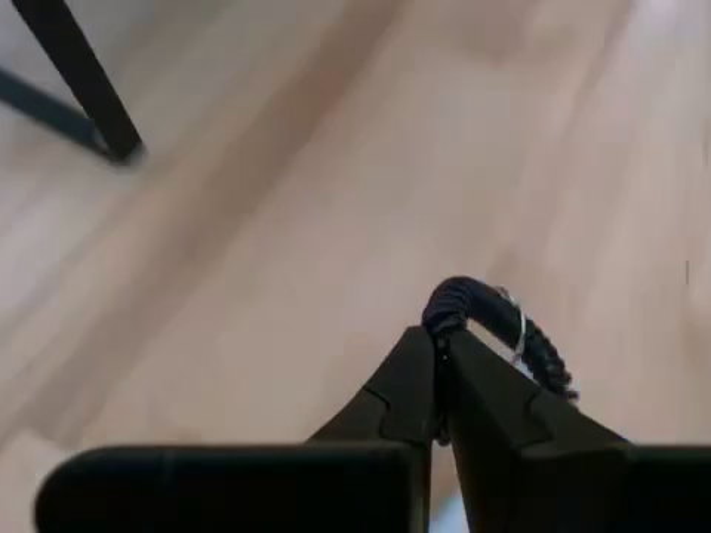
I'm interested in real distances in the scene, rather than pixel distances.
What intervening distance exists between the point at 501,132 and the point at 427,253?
0.09 m

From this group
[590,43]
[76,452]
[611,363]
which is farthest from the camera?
[590,43]

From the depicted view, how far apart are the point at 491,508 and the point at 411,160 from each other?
0.646 feet

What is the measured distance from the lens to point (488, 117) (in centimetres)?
25.6

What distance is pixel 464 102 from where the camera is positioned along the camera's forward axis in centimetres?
25.9

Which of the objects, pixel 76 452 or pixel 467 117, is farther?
pixel 467 117

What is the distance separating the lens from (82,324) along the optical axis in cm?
20.4

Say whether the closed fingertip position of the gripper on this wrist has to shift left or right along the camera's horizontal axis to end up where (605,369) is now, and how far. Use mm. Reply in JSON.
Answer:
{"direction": "right", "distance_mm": 93}

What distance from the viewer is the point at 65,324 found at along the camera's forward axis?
204mm

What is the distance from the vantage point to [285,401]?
0.20m

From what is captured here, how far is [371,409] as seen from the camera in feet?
0.22

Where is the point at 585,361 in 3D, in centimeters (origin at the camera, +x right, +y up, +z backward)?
(10.4, -4.3, -20.7)

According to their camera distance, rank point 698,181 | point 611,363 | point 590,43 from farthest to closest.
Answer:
point 590,43 → point 698,181 → point 611,363

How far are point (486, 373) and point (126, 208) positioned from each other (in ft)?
0.65

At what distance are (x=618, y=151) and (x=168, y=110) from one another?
238 mm

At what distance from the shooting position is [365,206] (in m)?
0.23

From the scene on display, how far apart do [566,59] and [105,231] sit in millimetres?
265

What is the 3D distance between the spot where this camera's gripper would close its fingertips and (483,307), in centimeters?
2.6

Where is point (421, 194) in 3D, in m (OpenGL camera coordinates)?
(0.033, 0.035, -0.236)

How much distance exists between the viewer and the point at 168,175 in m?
0.23

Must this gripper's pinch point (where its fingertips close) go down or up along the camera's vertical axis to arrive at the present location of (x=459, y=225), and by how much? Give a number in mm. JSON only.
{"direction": "up", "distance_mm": 40}

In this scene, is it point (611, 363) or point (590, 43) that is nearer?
point (611, 363)

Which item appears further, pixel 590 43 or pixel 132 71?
pixel 590 43

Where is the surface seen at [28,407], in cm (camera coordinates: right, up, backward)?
(-12.4, -5.4, -19.1)

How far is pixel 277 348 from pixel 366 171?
9.7 cm

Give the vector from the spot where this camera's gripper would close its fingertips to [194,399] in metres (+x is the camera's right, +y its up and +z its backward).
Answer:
(-0.082, -0.032, -0.086)

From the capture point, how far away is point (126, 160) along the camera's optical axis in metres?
0.23
